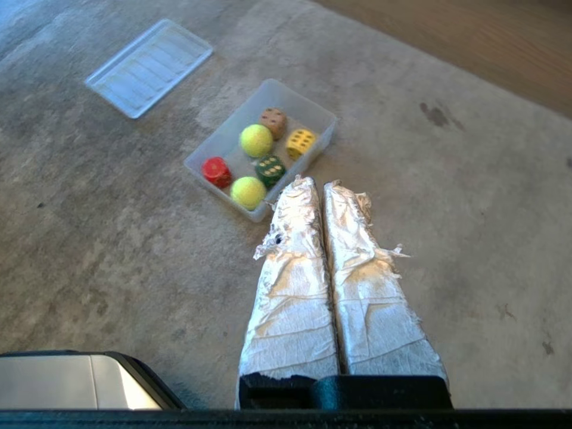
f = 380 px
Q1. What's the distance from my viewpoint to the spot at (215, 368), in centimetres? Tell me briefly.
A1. Estimated at 64.8cm.

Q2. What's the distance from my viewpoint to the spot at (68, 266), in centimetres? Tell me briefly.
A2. Estimated at 73.4cm.

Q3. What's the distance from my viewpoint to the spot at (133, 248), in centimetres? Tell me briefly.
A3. Estimated at 74.3cm.

